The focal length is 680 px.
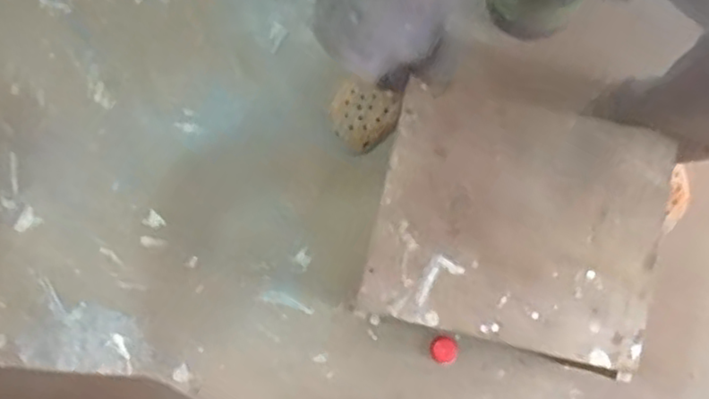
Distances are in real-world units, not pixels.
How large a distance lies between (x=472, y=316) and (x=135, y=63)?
30.95 inches

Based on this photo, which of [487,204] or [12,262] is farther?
[12,262]

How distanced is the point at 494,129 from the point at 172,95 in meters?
0.63

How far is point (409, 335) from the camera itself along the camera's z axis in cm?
116.3

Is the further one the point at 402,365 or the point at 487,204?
the point at 402,365

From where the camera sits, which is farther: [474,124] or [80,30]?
[80,30]

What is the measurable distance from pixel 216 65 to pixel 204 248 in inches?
13.33

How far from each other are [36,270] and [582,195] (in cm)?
91.3

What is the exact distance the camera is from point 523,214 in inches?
33.92

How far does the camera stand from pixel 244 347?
1154 mm

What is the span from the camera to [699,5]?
653mm

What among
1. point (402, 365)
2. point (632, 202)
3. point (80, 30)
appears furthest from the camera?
point (80, 30)

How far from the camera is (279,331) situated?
116.3cm

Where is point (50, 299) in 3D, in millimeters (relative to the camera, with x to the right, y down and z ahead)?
(-524, 171, 1177)

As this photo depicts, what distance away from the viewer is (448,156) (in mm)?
875

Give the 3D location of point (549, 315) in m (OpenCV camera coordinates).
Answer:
(0.239, 0.142, 0.837)

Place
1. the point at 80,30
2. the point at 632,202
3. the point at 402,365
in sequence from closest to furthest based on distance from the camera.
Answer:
the point at 632,202, the point at 402,365, the point at 80,30

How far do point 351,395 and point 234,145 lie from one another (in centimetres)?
47.7

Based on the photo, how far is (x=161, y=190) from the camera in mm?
1207

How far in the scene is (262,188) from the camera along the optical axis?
119.2 cm

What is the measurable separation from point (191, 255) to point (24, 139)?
14.75 inches

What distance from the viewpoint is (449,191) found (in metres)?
0.87

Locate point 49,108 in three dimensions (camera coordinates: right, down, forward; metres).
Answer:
(-0.552, -0.164, 1.232)
